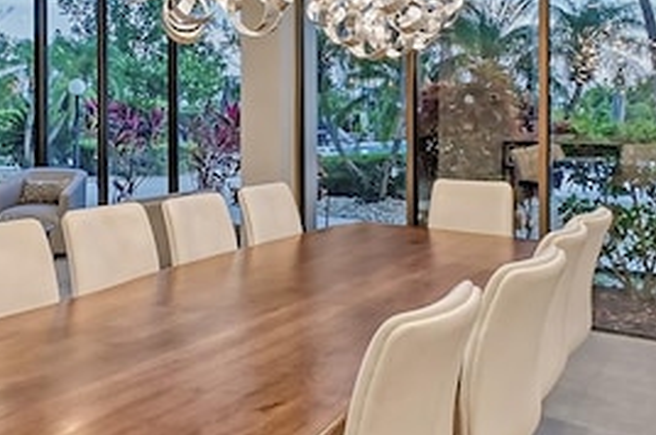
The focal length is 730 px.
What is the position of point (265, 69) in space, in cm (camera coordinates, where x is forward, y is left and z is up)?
(584, 52, 122)

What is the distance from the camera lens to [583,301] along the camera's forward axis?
3.42m

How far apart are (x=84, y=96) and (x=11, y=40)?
1136mm

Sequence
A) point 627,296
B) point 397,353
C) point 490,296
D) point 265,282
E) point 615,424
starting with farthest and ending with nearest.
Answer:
point 627,296, point 615,424, point 265,282, point 490,296, point 397,353

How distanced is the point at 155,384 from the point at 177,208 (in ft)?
5.65

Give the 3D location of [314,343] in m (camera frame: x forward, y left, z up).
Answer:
(2.16, 0.05, -0.34)

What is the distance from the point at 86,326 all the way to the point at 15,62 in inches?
248

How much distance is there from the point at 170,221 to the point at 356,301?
111cm

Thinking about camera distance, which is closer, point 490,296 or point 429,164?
point 490,296

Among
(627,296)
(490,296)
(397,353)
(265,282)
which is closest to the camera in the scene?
(397,353)

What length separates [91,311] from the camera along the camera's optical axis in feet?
7.68

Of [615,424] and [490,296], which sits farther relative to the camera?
[615,424]

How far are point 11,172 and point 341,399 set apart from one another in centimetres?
682

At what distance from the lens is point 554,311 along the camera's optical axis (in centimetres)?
275

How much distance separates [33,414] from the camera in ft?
5.12

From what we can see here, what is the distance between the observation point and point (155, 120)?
6.96 metres

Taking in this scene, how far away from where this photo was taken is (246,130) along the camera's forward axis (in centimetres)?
600

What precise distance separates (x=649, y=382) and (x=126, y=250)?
2.85 meters

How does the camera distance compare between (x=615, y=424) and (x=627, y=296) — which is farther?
(x=627, y=296)

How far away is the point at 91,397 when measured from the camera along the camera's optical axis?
167 cm

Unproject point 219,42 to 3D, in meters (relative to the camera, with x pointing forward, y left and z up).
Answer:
(6.48, 1.01, 1.61)

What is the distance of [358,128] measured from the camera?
5.97 metres

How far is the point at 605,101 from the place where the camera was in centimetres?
510
